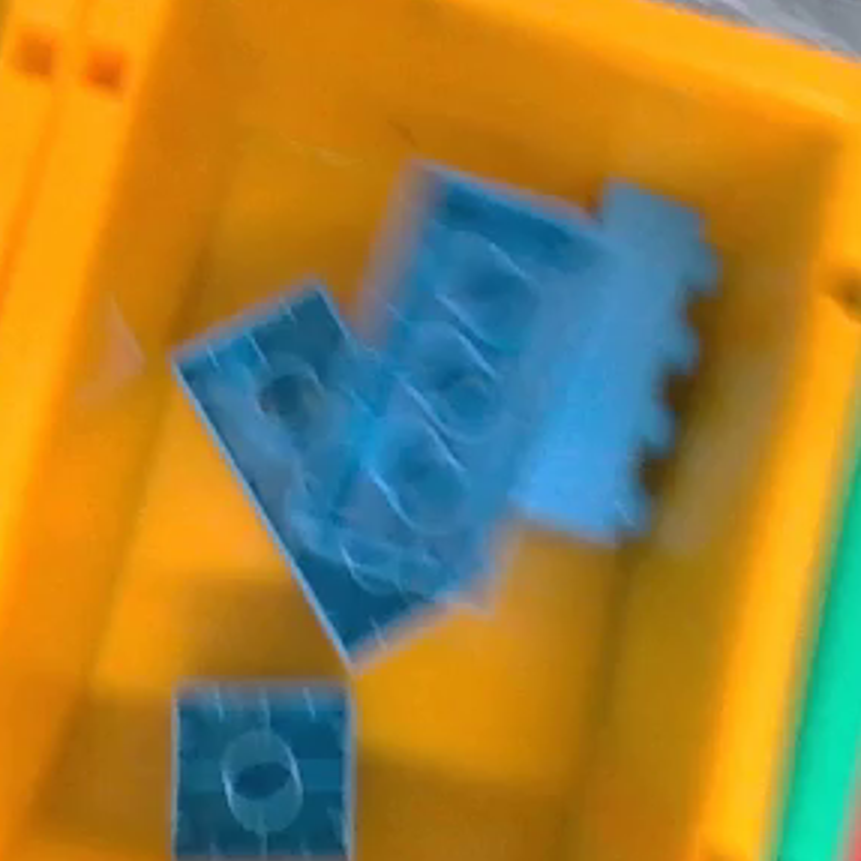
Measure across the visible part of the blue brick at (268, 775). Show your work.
Actual span ≈ 3.1 cm
Opposite edges: (175, 775), (352, 775)
Span in the image = 352 - 175 = 177 px
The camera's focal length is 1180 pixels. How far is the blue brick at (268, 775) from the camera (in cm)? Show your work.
Depth = focal length * actual span / span in the image = 1180 * 3.1 / 177 = 20.7 cm
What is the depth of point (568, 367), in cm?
21.2
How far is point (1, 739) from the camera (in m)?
0.177
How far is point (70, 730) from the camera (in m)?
0.219
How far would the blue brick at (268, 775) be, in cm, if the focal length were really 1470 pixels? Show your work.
Depth = focal length * actual span / span in the image = 1470 * 3.1 / 177 = 25.7 cm
